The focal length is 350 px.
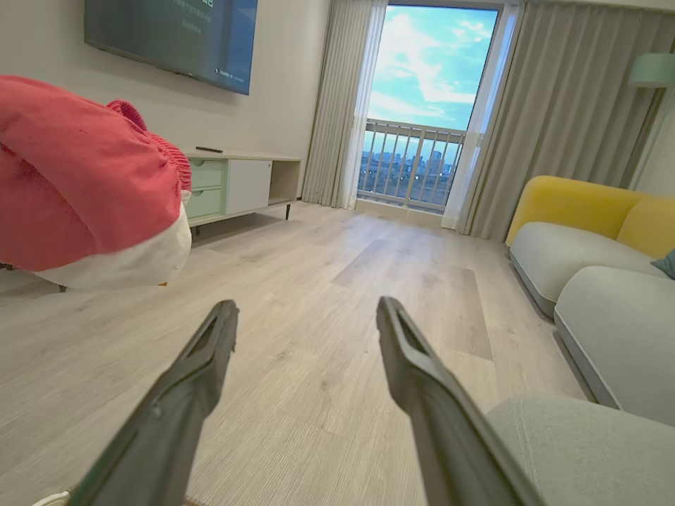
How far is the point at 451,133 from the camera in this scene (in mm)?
3734

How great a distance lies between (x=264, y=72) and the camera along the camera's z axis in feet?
8.69

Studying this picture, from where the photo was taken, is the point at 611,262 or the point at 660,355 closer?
the point at 660,355

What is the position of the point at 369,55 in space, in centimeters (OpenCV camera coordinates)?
(32.1, -200.1, 357.8)

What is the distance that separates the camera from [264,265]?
5.775 ft

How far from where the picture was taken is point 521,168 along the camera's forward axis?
3431 mm

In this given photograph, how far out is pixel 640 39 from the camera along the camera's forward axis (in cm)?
303.8

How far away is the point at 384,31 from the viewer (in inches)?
144.60

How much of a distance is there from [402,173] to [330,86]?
46.87 inches

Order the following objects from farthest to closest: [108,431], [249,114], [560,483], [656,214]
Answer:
[249,114], [656,214], [108,431], [560,483]

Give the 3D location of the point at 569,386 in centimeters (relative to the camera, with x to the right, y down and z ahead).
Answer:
(75.5, 43.9, 120.5)

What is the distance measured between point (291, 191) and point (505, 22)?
2.61m

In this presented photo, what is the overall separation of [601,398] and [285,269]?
4.210ft

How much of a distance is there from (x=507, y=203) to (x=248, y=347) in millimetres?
3201

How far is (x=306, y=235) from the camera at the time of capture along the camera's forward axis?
246.4cm

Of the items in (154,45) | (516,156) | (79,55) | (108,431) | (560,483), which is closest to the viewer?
(560,483)

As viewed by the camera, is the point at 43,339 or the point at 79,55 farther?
the point at 79,55

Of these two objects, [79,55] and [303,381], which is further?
[79,55]

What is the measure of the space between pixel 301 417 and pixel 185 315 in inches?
22.89

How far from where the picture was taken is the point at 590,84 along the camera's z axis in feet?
10.47

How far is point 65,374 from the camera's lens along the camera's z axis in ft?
2.63

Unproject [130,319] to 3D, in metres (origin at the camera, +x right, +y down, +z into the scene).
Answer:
(-0.676, 0.219, 1.082)

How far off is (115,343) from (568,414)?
1058 millimetres
